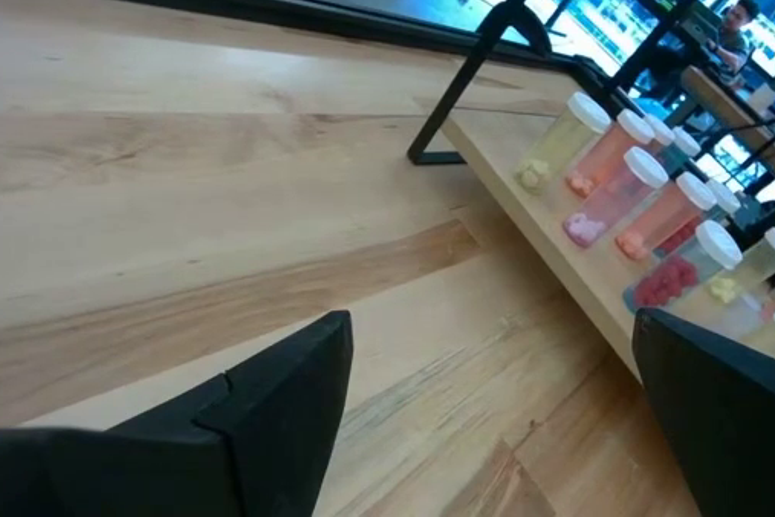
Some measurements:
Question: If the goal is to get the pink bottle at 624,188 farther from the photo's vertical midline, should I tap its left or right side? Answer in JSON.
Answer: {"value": "left"}

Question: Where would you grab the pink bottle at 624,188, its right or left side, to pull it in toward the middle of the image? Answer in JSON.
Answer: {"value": "left"}

